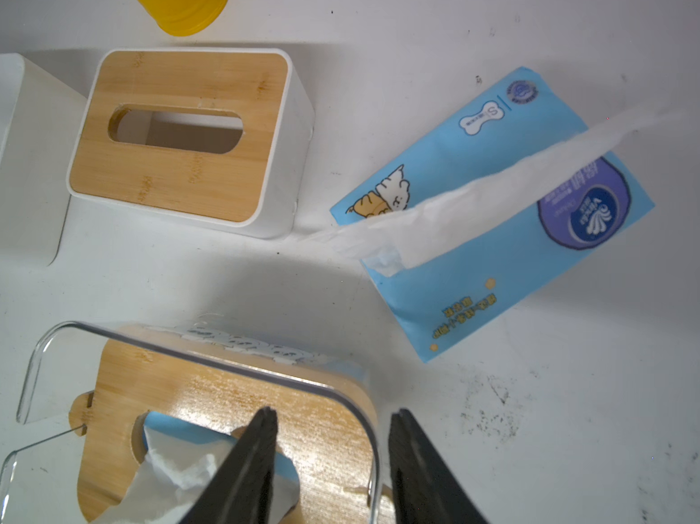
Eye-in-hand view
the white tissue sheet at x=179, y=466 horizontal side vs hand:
left
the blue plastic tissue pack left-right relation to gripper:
right
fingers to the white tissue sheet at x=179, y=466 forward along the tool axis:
25 mm
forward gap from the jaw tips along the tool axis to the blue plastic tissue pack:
67 mm
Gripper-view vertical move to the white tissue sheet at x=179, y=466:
down
